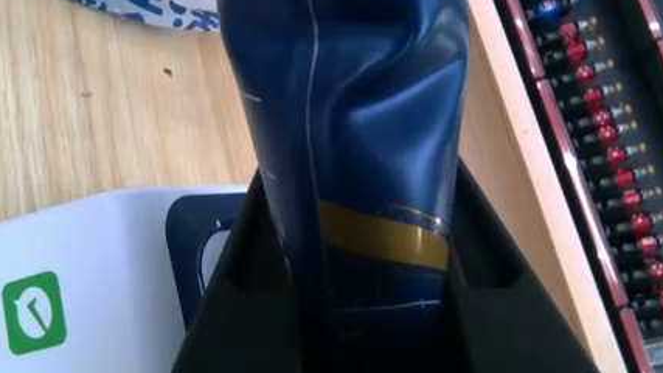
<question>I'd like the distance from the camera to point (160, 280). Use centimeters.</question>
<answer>12.9 cm</answer>
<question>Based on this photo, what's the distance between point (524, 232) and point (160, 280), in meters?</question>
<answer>0.326 m</answer>
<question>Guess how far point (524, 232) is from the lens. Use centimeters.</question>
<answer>39.4 cm</answer>
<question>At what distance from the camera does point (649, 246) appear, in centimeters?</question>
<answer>165.6 cm</answer>
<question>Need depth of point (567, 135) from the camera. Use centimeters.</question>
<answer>174.7 cm</answer>
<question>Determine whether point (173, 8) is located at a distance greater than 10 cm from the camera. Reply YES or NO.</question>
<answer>YES</answer>
